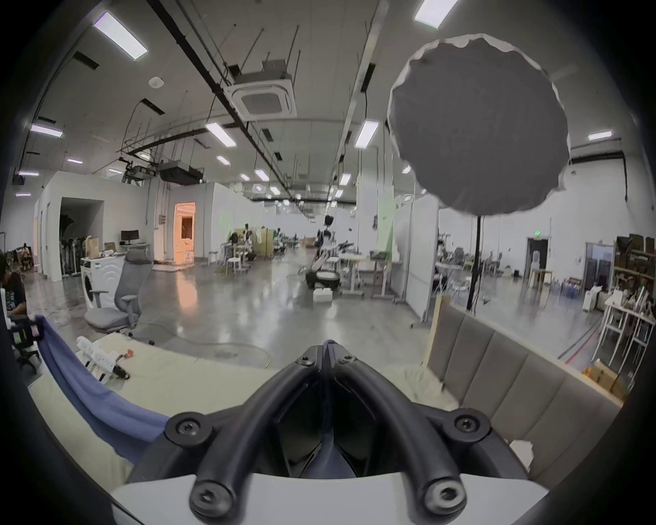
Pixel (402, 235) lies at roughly 3.4 metres from the camera.
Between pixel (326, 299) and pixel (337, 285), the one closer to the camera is pixel (326, 299).
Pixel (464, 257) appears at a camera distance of 7.4 metres.
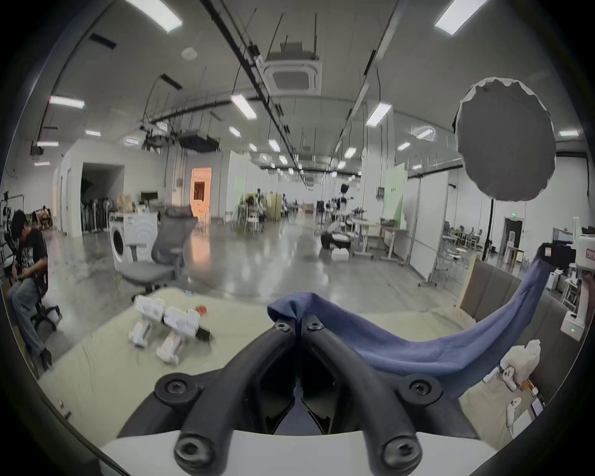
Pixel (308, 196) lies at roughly 7.2 metres from the camera.
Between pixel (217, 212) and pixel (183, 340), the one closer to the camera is pixel (183, 340).
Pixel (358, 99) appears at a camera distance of 3.7 metres.
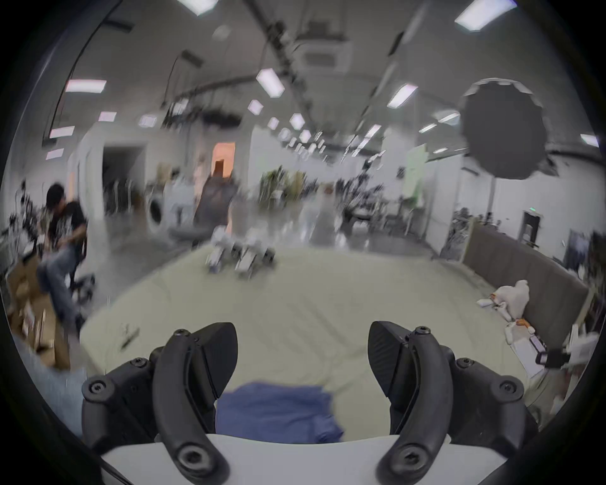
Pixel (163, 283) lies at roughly 0.7 metres from the camera.
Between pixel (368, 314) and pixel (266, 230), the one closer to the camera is pixel (368, 314).
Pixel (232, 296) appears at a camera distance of 0.6 metres.
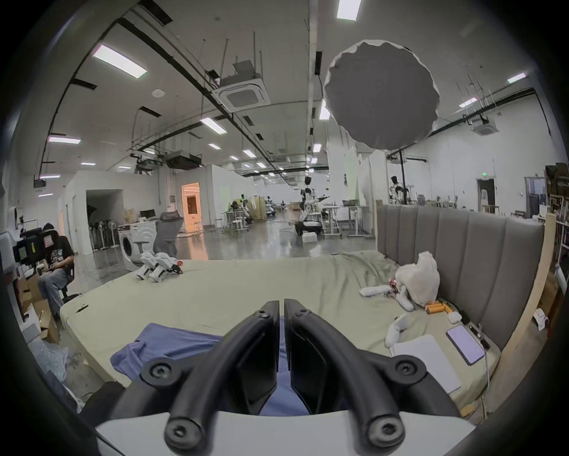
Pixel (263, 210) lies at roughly 7.5 metres from the camera.
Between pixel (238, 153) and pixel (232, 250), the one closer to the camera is pixel (232, 250).
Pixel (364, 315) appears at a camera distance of 0.5 metres.
